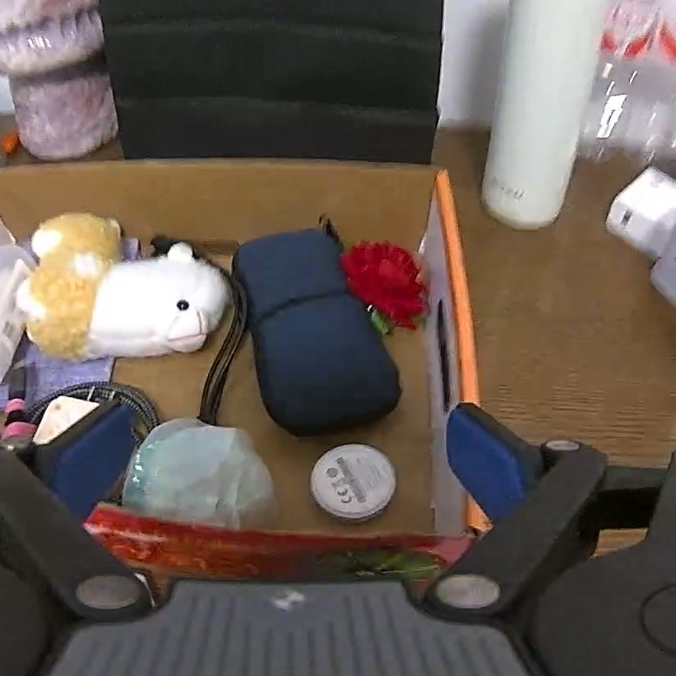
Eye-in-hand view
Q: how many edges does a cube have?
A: 12
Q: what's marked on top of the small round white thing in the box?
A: It has grey printed text and symbols, including a CE mark.
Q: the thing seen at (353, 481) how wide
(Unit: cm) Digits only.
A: 4.2
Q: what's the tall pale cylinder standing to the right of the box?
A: a bottle or flask
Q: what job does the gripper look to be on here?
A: picking items from a box
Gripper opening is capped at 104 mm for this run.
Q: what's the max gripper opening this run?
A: 104 mm
